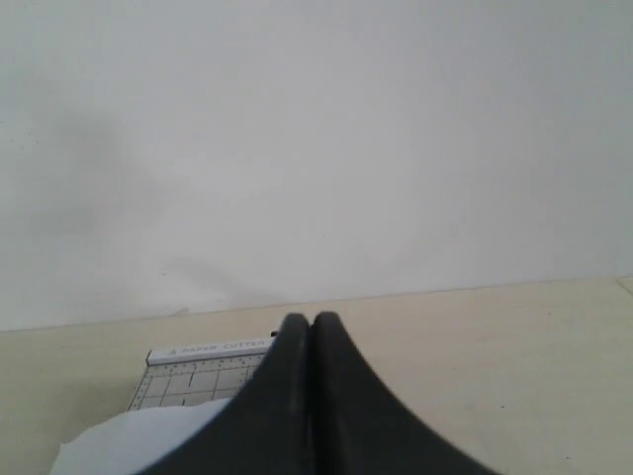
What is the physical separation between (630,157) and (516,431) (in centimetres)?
36.4

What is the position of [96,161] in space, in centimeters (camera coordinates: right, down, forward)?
(-27.0, -6.1, 61.8)

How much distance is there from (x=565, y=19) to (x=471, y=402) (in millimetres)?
417

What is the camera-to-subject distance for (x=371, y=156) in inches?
23.75

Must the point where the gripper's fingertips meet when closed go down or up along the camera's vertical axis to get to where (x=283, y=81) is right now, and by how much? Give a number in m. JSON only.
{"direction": "up", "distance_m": 0.184}

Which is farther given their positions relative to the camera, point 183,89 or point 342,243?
point 342,243

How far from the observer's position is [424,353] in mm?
558

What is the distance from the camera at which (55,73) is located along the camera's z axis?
22.79 inches

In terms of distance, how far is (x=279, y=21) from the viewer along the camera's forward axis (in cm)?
54.6

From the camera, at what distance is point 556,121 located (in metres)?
0.582

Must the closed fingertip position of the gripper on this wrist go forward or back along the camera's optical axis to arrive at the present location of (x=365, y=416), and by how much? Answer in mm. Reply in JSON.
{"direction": "back", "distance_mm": 46}

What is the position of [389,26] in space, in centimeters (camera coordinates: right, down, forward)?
(8.6, -20.3, 54.4)

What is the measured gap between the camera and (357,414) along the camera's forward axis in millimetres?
75

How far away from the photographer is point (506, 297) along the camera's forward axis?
0.644 meters

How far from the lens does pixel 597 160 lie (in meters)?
0.599

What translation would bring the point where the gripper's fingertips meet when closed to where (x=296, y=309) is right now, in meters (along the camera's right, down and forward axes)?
(-0.021, 0.102, 0.554)

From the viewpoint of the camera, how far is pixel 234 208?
25.04 inches

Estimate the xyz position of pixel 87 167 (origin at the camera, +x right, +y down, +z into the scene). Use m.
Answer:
(-0.282, -0.054, 0.621)

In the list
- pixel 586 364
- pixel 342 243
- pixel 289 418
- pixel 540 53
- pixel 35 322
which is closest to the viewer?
pixel 289 418

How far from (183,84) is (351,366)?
54.0cm

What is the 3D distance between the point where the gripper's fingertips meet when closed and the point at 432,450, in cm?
5.7

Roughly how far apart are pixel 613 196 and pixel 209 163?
50.7cm

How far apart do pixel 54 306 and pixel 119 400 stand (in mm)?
229

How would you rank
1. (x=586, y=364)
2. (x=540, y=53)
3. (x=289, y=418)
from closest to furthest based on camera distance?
1. (x=289, y=418)
2. (x=586, y=364)
3. (x=540, y=53)

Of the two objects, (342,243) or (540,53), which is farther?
(342,243)

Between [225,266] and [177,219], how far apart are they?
3.59 inches

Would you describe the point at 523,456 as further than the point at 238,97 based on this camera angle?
No
